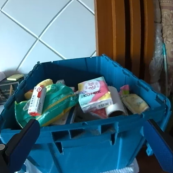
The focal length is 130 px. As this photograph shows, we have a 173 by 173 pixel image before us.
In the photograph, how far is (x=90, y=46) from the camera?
96.2 centimetres

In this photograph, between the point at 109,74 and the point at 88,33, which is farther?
the point at 88,33

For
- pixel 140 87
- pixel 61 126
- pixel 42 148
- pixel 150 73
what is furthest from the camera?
pixel 150 73

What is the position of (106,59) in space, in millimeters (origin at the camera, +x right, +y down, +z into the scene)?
(105, -146, 664)

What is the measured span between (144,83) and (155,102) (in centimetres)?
7.7

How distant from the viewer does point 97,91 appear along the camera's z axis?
0.279 metres

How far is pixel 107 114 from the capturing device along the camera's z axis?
28.5cm

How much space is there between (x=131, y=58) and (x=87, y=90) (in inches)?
29.83

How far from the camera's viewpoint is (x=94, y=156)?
295mm

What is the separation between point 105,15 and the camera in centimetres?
78.2

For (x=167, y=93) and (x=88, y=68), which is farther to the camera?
(x=167, y=93)

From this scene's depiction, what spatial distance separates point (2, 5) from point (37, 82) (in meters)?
0.739

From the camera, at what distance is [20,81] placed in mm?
821

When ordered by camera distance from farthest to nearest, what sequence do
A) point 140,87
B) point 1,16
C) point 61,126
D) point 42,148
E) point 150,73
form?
point 150,73 > point 1,16 > point 140,87 > point 42,148 > point 61,126

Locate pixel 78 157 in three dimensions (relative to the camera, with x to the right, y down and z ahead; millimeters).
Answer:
(-23, 184, 287)

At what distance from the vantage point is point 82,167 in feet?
1.077

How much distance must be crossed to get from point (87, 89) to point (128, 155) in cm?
24.7

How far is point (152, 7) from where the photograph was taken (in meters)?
0.774

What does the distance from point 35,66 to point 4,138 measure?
459 mm

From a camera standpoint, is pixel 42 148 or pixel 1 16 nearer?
pixel 42 148

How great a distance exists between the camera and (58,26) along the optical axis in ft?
2.774

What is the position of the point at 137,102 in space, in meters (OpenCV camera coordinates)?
(0.141, 0.046, 0.325)

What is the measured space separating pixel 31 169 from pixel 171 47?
52.78 inches
